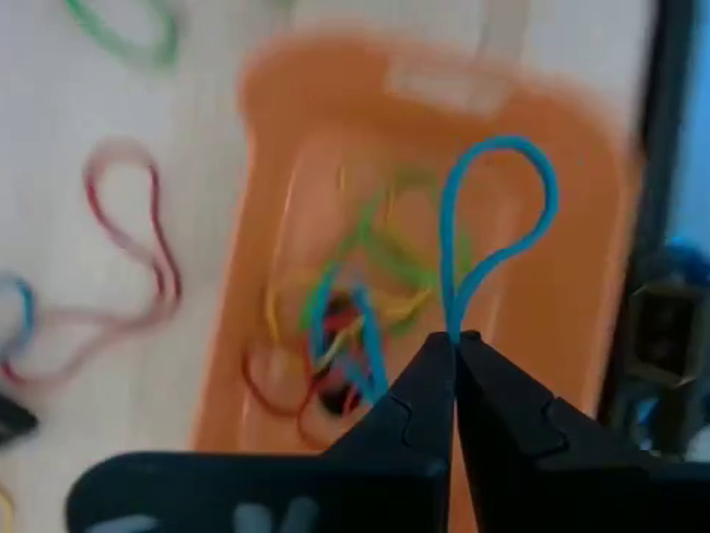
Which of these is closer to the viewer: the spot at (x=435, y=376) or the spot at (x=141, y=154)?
the spot at (x=435, y=376)
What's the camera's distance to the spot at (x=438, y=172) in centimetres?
approx. 23.6 cm
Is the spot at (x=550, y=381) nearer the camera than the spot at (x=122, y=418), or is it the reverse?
the spot at (x=550, y=381)
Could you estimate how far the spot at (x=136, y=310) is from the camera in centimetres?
approx. 23.2 cm
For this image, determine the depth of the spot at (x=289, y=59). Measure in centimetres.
approx. 23.3 cm
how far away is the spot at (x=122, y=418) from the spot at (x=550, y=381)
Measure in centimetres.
approx. 19.6 cm
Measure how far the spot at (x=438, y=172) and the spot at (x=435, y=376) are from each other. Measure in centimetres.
approx. 17.2 cm
